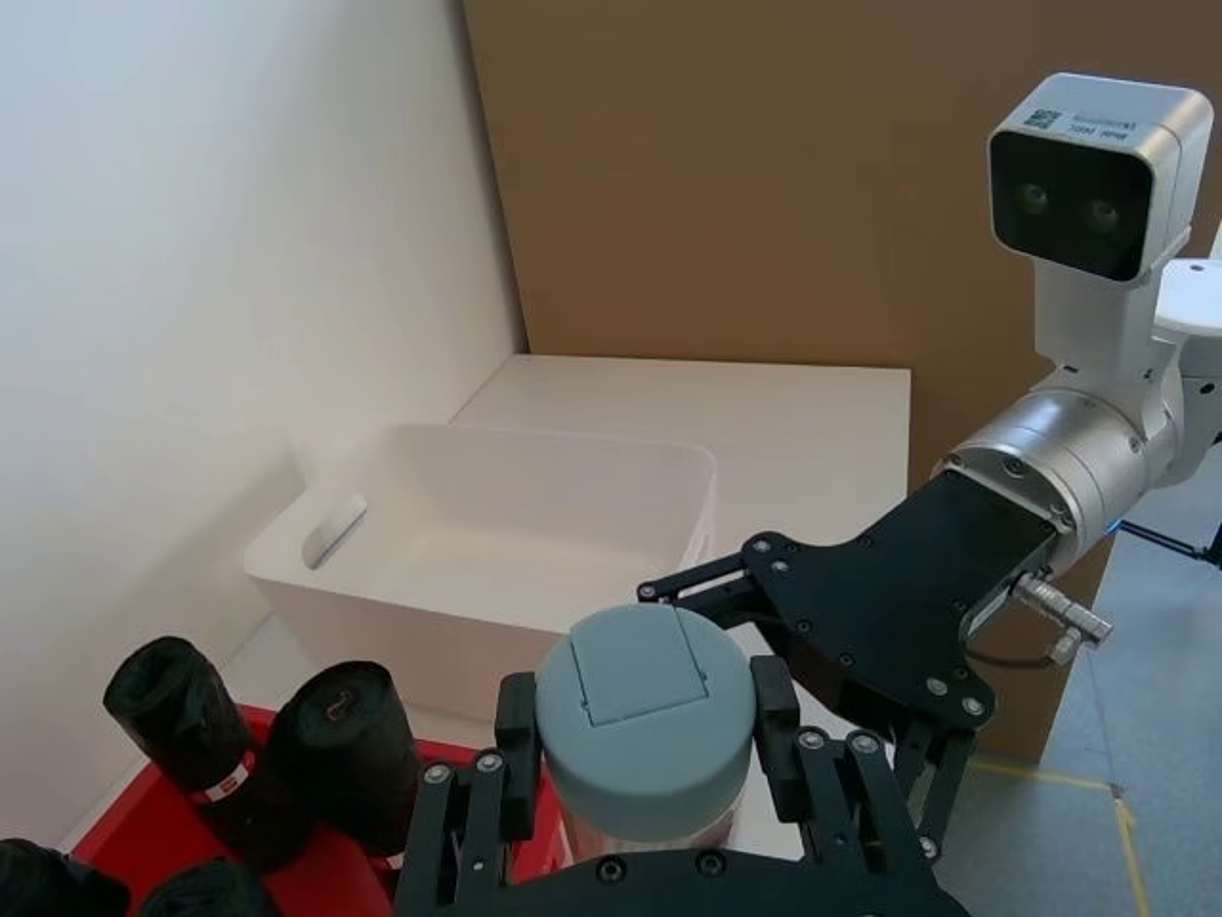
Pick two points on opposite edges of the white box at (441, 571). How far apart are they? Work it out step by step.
Physical span ≈ 26.7 cm
Edges: (319, 663), (617, 440)
Span in pixels = √((617 − 319)² + (663 − 440)²) = 372 px
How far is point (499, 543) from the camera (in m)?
0.66
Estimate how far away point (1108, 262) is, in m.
0.20
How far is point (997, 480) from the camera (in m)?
0.26
